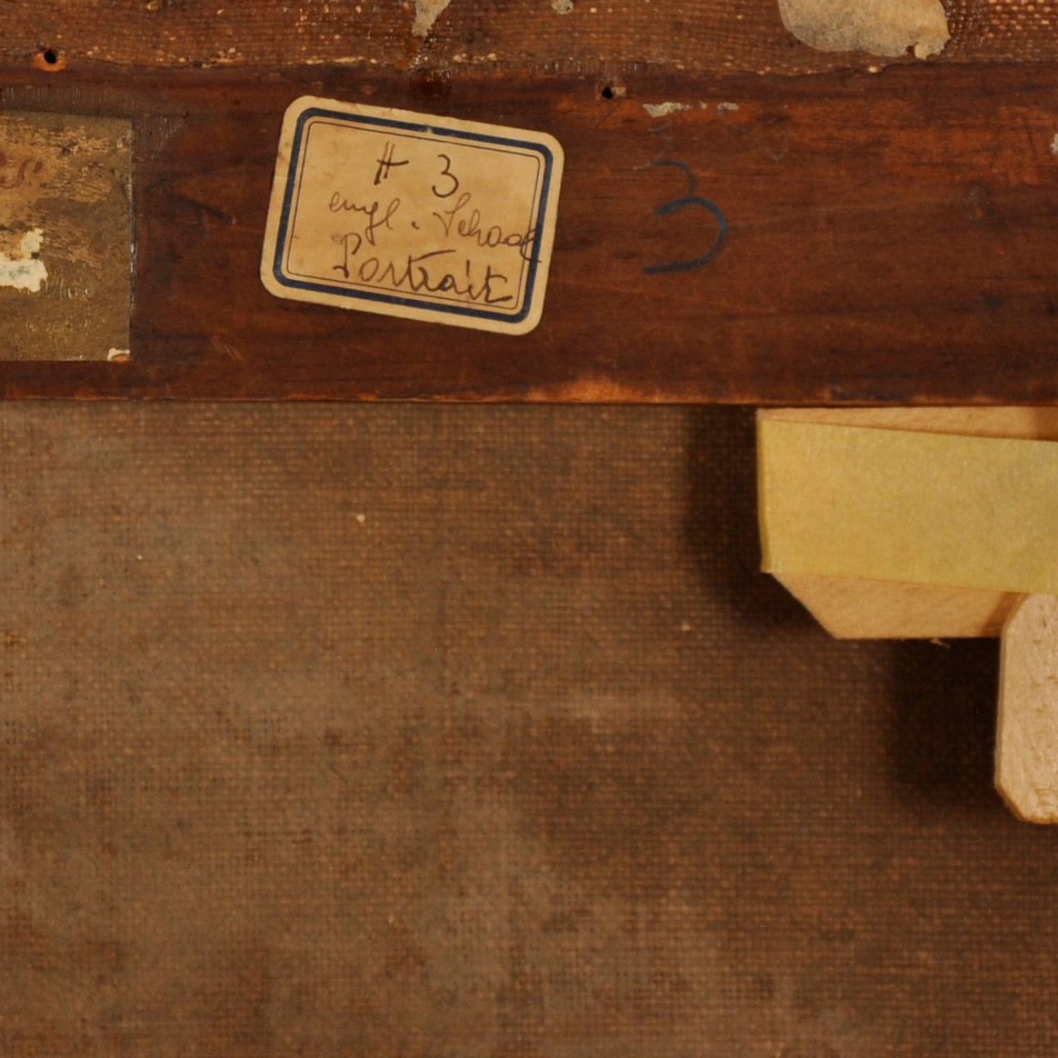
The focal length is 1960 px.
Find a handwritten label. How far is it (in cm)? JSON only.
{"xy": [414, 217], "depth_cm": 32.0}
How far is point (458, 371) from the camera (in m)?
0.324
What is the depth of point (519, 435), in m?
0.332
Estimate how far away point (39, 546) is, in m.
0.330
